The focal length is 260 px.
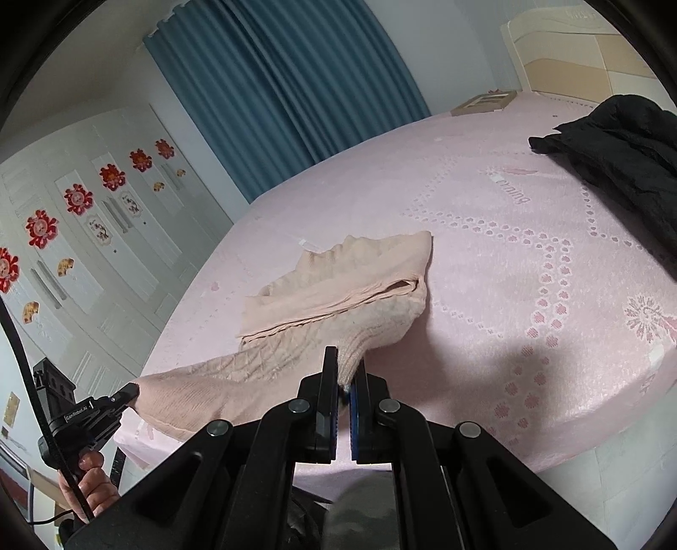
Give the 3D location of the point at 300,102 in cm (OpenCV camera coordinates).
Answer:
(-34.4, -150.3, 170.7)

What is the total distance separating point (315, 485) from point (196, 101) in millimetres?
2720

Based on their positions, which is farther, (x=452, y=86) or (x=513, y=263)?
(x=452, y=86)

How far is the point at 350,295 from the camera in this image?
41.2cm

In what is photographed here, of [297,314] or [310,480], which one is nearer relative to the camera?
[310,480]

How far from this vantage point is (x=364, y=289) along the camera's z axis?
40.5 cm

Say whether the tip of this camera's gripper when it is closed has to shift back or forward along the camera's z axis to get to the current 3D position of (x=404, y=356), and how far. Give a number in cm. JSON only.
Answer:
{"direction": "forward", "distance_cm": 17.9}

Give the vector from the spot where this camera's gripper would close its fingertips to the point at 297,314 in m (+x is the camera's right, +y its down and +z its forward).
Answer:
(-0.080, 0.008, 0.316)

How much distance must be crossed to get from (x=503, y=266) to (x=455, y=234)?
0.419 feet

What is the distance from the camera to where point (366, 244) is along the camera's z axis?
1.662 feet

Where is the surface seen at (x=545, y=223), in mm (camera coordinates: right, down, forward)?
(340, -110, 332)

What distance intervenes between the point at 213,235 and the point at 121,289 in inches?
45.64

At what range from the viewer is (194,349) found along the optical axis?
59.6 cm

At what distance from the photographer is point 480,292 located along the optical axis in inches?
12.58

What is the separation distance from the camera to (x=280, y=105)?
1754mm

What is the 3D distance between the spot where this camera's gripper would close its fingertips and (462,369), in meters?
0.190

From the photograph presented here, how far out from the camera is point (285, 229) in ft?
2.922

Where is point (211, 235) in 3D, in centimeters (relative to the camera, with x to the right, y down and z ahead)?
(-125.7, -51.2, 224.5)

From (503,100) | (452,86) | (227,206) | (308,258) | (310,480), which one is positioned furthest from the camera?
(227,206)

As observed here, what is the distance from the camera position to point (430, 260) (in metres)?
0.413

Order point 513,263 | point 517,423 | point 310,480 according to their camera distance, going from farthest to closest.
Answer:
point 513,263, point 310,480, point 517,423

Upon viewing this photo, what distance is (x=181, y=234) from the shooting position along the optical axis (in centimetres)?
189.7

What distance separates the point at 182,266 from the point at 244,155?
1.133 meters

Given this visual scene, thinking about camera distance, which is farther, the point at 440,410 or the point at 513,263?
the point at 513,263

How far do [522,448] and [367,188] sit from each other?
799 mm

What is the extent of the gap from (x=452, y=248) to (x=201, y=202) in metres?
2.520

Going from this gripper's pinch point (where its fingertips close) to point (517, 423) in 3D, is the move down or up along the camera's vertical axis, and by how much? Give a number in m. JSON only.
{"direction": "down", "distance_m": 0.092}
